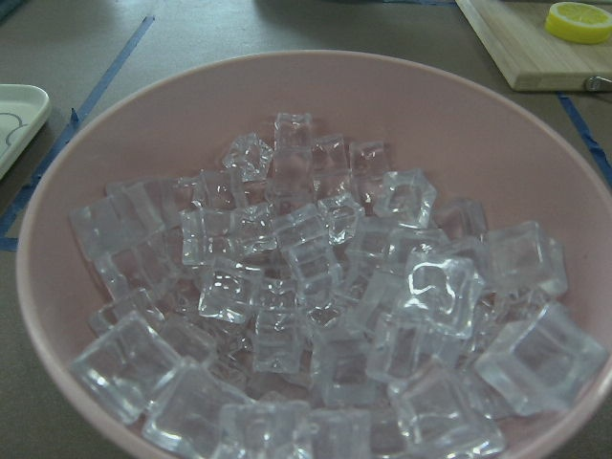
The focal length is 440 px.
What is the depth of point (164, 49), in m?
0.431
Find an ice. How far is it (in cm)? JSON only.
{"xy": [126, 367], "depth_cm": 13.0}
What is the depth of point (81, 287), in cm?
15.7
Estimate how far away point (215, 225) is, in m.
0.199
